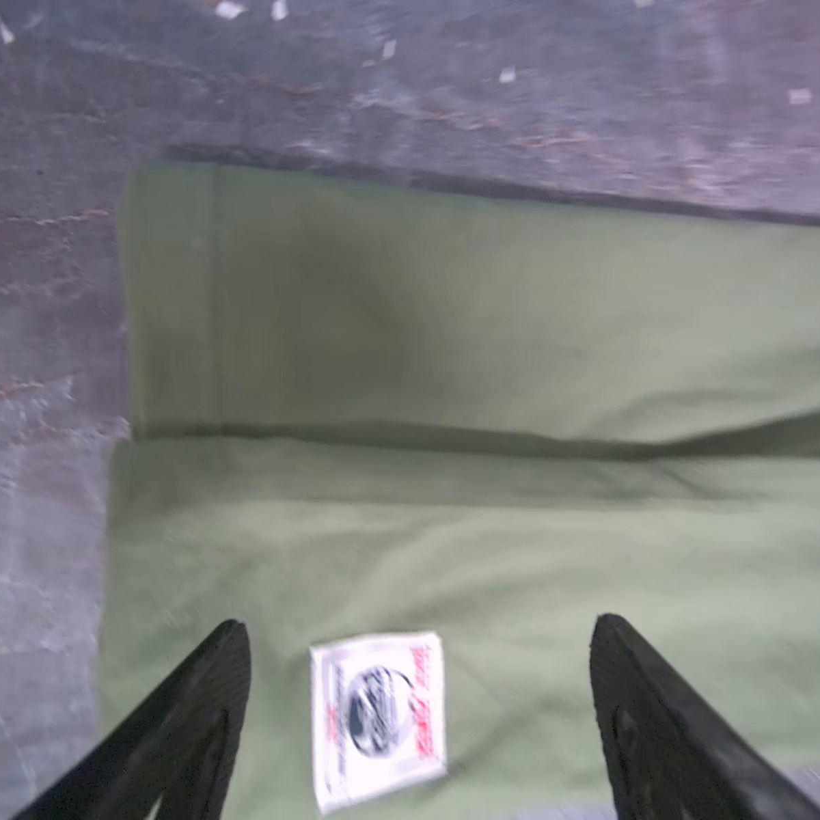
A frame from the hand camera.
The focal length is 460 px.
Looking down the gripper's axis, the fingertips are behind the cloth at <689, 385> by 9.2 cm.
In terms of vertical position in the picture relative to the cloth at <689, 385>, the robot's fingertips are further down.
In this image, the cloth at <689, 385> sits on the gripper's right.
